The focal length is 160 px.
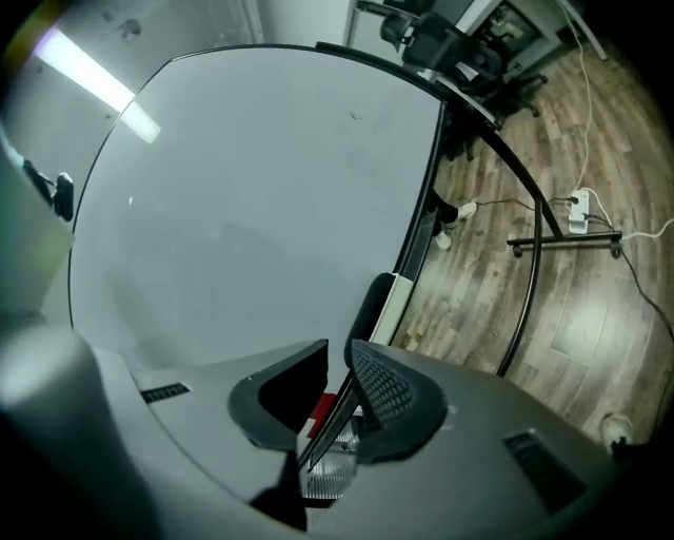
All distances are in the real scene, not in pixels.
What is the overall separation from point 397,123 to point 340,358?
1.184ft

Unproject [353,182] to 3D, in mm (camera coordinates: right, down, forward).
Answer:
(20, -107, 193)

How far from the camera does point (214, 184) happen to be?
17.5 cm

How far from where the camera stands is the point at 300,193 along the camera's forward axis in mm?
189

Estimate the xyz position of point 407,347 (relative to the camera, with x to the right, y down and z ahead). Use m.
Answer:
(0.509, 0.602, 1.045)

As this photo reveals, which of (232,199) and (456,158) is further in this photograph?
(456,158)

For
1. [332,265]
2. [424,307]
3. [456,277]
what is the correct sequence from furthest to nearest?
[424,307] → [456,277] → [332,265]

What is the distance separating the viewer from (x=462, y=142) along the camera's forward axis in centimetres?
104.8

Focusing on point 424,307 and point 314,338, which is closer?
point 314,338

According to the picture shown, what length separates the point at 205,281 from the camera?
0.178 m

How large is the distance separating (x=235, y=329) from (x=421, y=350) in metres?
1.098

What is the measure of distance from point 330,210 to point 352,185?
0.045m

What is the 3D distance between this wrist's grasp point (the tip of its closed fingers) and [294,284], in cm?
10.1

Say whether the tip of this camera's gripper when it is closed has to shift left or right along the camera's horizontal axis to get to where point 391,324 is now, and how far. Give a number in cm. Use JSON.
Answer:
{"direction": "right", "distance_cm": 6.6}

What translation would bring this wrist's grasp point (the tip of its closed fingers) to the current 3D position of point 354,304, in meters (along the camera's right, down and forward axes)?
(0.028, -0.005, 0.089)

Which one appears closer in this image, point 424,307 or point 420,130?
point 420,130

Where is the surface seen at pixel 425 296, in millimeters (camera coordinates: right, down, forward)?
(646, 229, 1072)

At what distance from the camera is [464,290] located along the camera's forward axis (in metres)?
0.765

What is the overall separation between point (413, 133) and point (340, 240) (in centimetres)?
21.6

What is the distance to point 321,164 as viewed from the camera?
0.190 m

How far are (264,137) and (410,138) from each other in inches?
8.58

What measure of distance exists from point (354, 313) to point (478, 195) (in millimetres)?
1253

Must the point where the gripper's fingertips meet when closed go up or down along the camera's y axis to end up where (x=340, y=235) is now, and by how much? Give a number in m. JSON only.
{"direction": "up", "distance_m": 0.090}

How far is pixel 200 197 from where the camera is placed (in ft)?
0.570

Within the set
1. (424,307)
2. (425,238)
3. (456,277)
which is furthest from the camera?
(424,307)

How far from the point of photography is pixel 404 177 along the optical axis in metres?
0.196

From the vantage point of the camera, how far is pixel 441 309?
2.901ft
